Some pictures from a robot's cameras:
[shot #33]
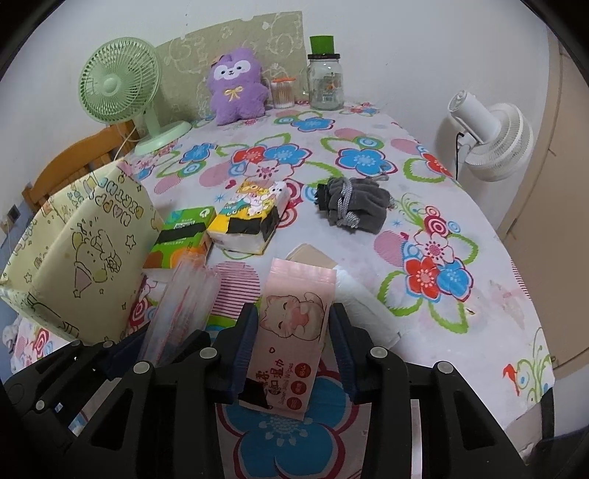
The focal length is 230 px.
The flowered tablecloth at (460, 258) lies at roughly 6.5 inches from the camera.
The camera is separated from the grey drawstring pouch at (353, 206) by 7.0 inches.
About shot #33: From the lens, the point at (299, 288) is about 5.1 inches away.
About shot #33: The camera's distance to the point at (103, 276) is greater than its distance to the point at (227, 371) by 2.4 inches.
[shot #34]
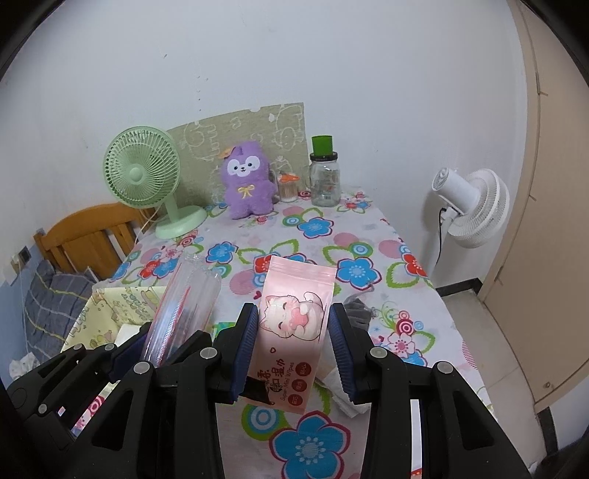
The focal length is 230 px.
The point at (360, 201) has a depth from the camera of 24.4 inches.
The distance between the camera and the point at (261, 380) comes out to 4.5 inches.
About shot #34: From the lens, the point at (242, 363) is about 3.2 inches away.
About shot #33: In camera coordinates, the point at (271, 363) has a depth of 4.6 inches.
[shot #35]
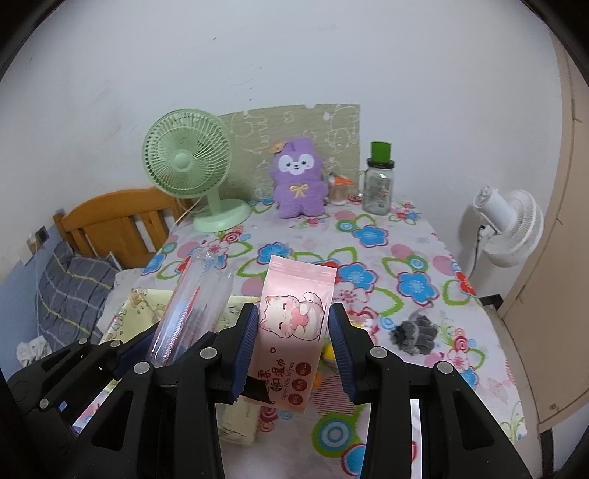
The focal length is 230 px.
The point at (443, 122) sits 20.2 inches from the camera.
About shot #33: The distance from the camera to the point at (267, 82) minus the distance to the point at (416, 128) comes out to -3.7 inches.
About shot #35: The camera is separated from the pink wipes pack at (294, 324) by 4.8 inches.
